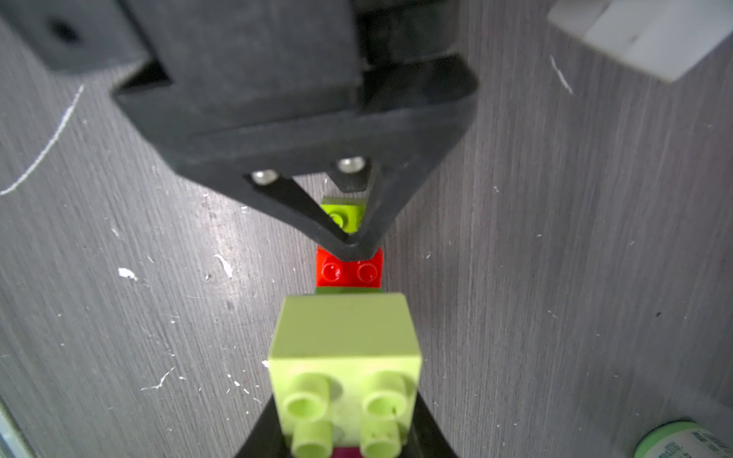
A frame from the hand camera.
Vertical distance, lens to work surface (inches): 6
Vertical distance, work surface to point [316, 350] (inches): 4
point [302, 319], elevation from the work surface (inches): 4
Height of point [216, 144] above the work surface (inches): 4
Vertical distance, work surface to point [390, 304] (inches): 3
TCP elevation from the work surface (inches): 3
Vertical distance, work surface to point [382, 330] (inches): 4
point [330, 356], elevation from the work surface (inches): 4
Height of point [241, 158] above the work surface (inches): 4
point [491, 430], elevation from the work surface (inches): 0
